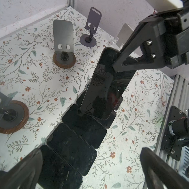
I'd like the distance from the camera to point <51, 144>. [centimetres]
30.6 centimetres

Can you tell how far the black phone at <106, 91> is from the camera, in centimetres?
22.3 centimetres

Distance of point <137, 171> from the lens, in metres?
0.339 metres

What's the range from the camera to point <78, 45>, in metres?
0.503 metres

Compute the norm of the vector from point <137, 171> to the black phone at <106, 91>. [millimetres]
283 millimetres

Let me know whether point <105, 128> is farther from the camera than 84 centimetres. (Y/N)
N

